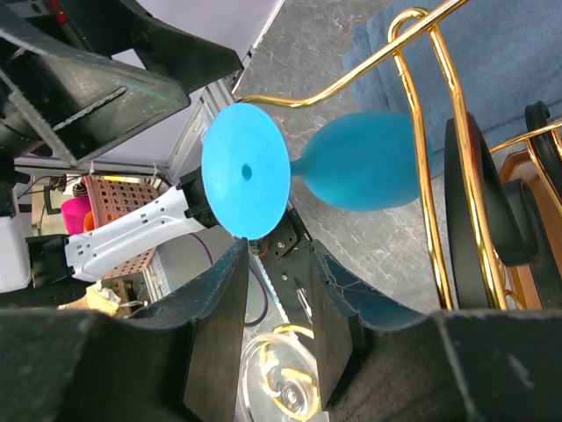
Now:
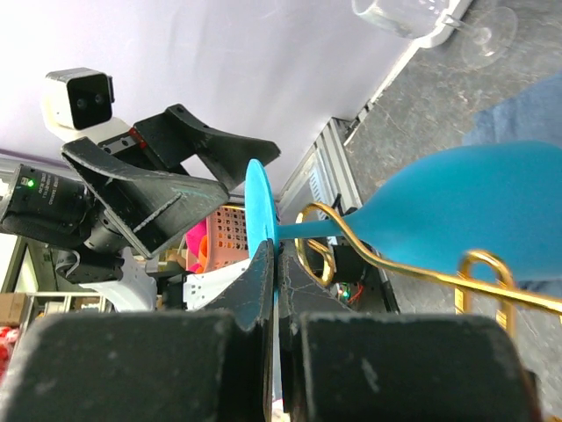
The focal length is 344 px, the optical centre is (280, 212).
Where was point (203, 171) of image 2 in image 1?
hidden
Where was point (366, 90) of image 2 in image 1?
[248, 38]
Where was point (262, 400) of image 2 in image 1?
on the gripper
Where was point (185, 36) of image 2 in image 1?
out of view
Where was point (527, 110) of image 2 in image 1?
[392, 20]
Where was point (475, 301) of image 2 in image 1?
hidden
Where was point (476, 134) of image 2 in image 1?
[354, 50]
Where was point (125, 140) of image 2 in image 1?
moved
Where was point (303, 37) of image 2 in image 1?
out of view
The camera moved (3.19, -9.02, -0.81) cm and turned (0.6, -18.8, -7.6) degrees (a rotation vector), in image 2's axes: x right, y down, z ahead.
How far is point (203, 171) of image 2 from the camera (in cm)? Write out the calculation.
Same point in image 1: hidden, so can't triangulate
Depth ≈ 77.2 cm
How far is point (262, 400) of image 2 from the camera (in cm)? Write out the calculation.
Same point in image 1: it moves with the camera, so can't triangulate
Depth ≈ 7.0 cm
